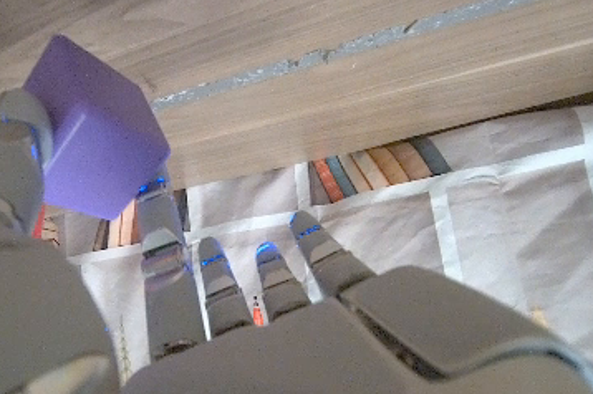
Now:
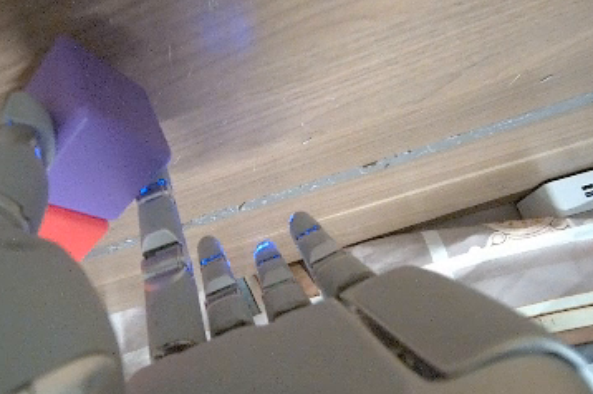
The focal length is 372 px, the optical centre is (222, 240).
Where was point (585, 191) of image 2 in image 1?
out of view
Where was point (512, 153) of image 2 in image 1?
out of view
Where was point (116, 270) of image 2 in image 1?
[226, 118]
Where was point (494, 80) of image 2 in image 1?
out of view
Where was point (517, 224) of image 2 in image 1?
out of view
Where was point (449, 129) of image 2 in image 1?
out of view
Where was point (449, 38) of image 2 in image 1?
out of view
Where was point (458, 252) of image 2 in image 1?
out of view
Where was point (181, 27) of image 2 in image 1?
out of view
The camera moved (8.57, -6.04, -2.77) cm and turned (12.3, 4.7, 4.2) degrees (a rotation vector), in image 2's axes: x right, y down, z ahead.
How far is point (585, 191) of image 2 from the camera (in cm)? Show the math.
Match in image 1: out of view, so can't triangulate
Estimated depth ≈ 43.9 cm
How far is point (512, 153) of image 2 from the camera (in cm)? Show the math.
Match in image 1: out of view, so can't triangulate
Estimated depth ≈ 35.0 cm
